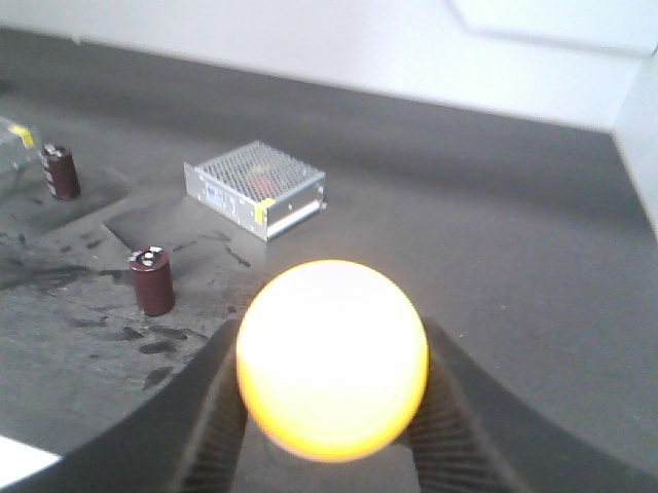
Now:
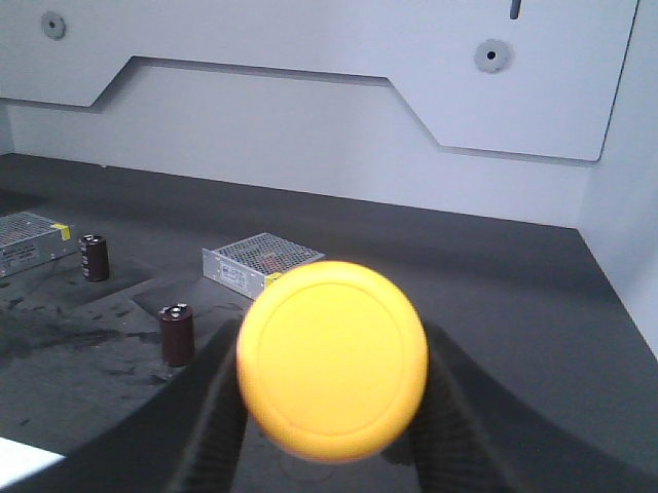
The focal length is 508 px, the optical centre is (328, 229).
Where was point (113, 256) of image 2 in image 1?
[85, 165]
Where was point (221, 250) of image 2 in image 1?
[206, 166]
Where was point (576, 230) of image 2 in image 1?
[610, 136]
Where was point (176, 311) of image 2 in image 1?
[149, 258]
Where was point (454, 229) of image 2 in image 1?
[474, 133]
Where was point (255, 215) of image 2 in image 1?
[248, 111]
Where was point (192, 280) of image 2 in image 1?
[174, 200]
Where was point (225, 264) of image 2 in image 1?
[211, 185]
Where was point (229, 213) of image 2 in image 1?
[219, 108]
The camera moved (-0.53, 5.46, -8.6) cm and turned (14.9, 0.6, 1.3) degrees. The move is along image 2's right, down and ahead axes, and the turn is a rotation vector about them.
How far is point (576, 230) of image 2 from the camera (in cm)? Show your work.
In image 1: (610, 136)
Lens distortion: small
With the camera's turn undone = (610, 136) rotated by (-14.9, -0.6, -1.3) degrees = (598, 263)
Parallax in y = 263 - 230 = 33 px
Pixels from centre = 263 - 229 = 34 px
Depth = (focal length · move down - pixels from centre · move ahead) / parallax = (508 · 5.46 - 34 · (-8.6)) / 33 = (2773.68 - (-292.4)) / 33 = 3066.08 / 33 = 92.9 cm
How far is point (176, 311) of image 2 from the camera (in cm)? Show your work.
In image 1: (149, 258)
Lens distortion: small
With the camera's turn undone = (149, 258) rotated by (-14.9, -0.6, -1.3) degrees = (136, 401)
Parallax in y = 401 - 311 = 90 px
Pixels from centre = 401 - 229 = 172 px
Depth = (focal length · move down - pixels from centre · move ahead) / parallax = (508 · 5.46 - 172 · (-8.6)) / 90 = (2773.68 - (-1479.2)) / 90 = 4252.88 / 90 = 47.3 cm
